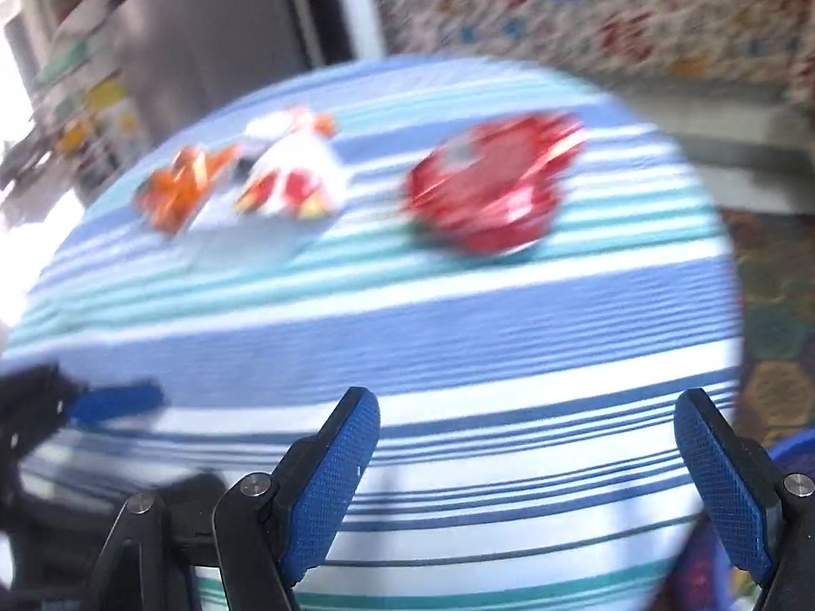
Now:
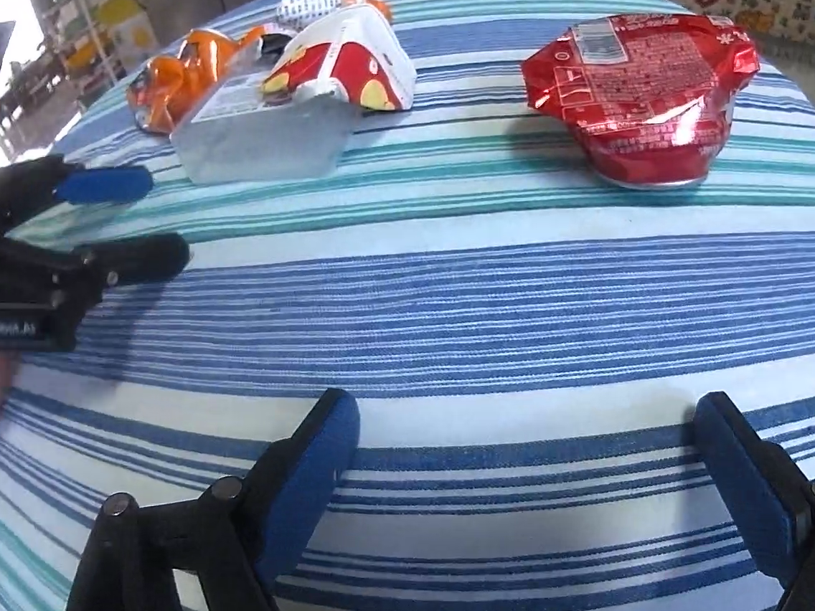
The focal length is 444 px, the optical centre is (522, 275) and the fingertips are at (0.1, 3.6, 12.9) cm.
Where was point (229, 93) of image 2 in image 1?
[214, 207]
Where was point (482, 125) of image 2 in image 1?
[388, 219]
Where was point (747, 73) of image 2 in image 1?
[563, 158]
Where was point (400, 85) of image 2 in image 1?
[331, 197]
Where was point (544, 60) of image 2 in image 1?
[423, 170]
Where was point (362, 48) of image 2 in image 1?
[304, 172]
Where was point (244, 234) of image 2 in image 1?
[232, 306]
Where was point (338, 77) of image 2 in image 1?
[287, 196]
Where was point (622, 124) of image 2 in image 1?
[467, 213]
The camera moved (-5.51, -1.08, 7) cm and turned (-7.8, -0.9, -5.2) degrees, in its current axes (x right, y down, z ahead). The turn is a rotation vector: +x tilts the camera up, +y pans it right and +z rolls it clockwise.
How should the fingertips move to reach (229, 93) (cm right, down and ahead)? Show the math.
Match in image 1: (214, 207)
Lens distortion: too large to triangulate
Estimated depth ≈ 16.6 cm
Right of the camera ≈ -14.1 cm
Down from the camera ≈ -8.8 cm
From the fingertips = (right, down, depth) - fingertips = (-14.1, -8.8, 16.6) - (0.1, 3.6, 12.9) = (-14.2, -12.4, 3.7) cm
Would the fingertips close on that exact spot? no
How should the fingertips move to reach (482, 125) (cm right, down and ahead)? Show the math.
Match in image 1: (388, 219)
Lens distortion: small
With the camera's turn undone = (388, 219) rotated by (7.8, 0.9, 5.2) degrees = (400, 145)
Shift in x = 400 - 482 = -82 px
Pixels from centre = 400 - 522 = -122 px
Depth = (focal length × move right - pixels from centre × move ahead) / shift = (444 × (-5.51) - (-122) × 7) / (-82) = (-2446.44 - (-854)) / (-82) = -1592.44 / (-82) = 19.4 cm
Right of the camera ≈ -1.8 cm
Down from the camera ≈ -6.9 cm
From the fingertips = (right, down, depth) - fingertips = (-1.8, -6.9, 19.4) - (0.1, 3.6, 12.9) = (-1.9, -10.5, 6.5) cm
Would the fingertips close on that exact spot? no
